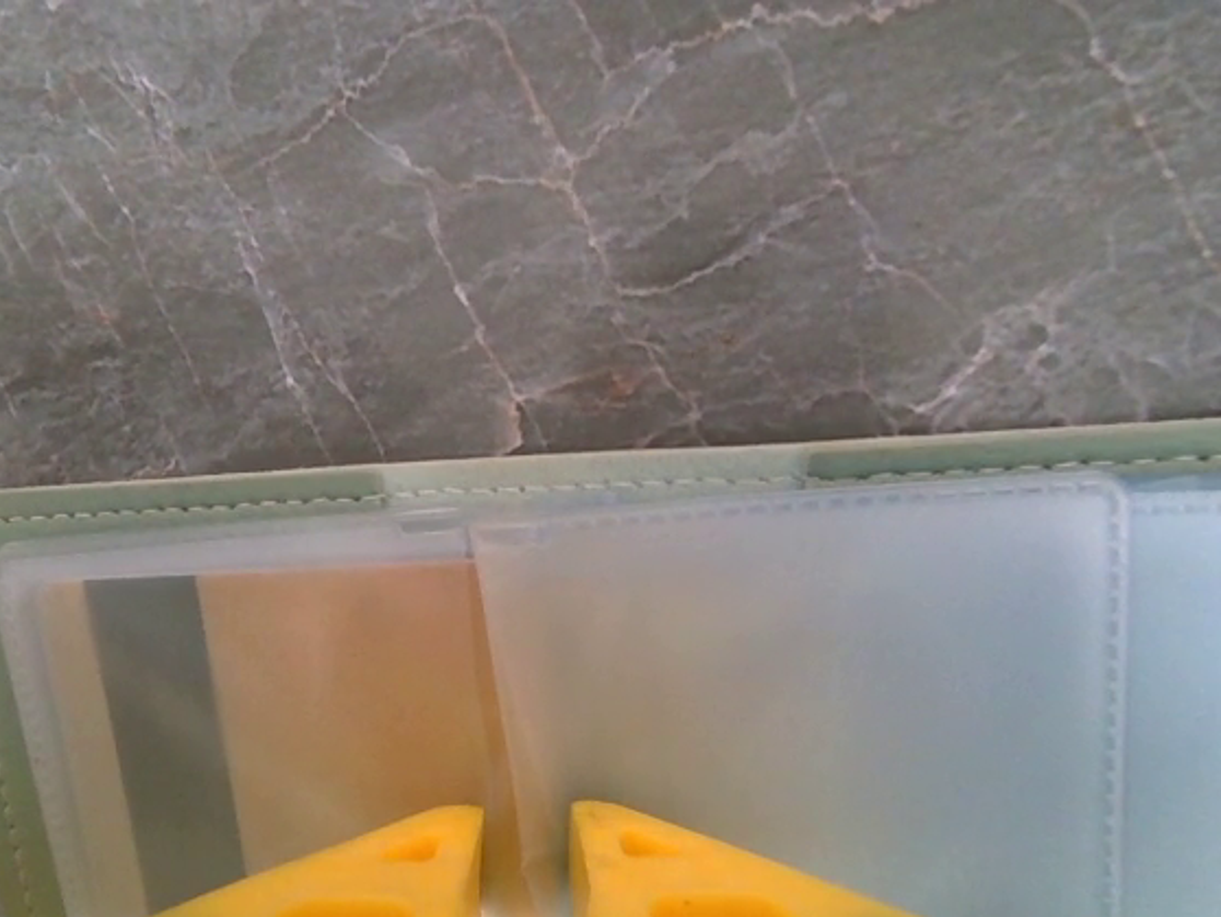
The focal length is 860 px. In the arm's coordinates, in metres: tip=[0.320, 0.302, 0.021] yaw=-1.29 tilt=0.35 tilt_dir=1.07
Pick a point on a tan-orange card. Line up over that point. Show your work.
Tan-orange card: at (335, 701)
Spot straight below the gripper: (533, 839)
Error right in the image ≈ -0.021 m
Error up in the image ≈ 0.014 m
Image right, in the arm's axes = (cos(yaw), sin(yaw)) = (cos(-1.29), sin(-1.29)) = (0.277, -0.961)
Image up, in the arm's axes = (-sin(yaw), cos(yaw)) = (0.961, 0.277)
Move = error right × image right + error up × image up = -0.021 × (0.277, -0.961) + 0.014 × (0.961, 0.277) = (0.008, 0.024) m
New position = tip + move = (0.320, 0.302) + (0.008, 0.024) = (0.328, 0.326) m
Length of the move = √(0.008² + 0.024²) = 0.025 m
Lined up already (within 0.02 m)? 0.025 ≥ 0.02, so no
